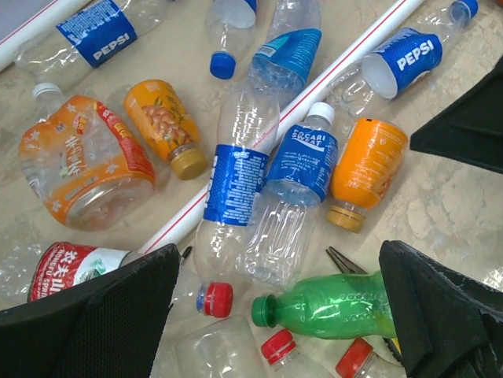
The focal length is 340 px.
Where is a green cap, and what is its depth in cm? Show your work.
Position in the image: (264, 319)
Opposite edges: (263, 296), (264, 326)
Size in the image = sqrt((264 - 263)^2 + (326 - 296)^2) = 30 px
True size ≈ 2.9 cm
Distance from the camera = focal length * true size / size in the image = 340 * 2.9 / 30 = 32.9 cm
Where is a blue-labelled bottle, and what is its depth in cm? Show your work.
Position in the image: (284, 213)
Opposite edges: (266, 184), (321, 202)
Size in the image = sqrt((321 - 266)^2 + (202 - 184)^2) = 58 px
True size ≈ 5.9 cm
Distance from the camera = focal length * true size / size in the image = 340 * 5.9 / 58 = 34.6 cm
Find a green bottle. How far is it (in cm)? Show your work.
Position in the image: (333, 307)
Opposite edges: (322, 276), (324, 337)
Size in the image = sqrt((324 - 322)^2 + (337 - 276)^2) = 61 px
True size ≈ 5.6 cm
Distance from the camera = focal length * true size / size in the image = 340 * 5.6 / 61 = 31.2 cm
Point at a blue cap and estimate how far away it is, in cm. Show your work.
Position in the image: (222, 61)
Opposite edges: (210, 65), (235, 65)
Size in the image = 235 - 210 = 25 px
True size ≈ 3.0 cm
Distance from the camera = focal length * true size / size in the image = 340 * 3.0 / 25 = 40.8 cm
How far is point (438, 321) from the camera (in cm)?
9.3
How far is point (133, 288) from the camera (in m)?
0.101
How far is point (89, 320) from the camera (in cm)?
7.9
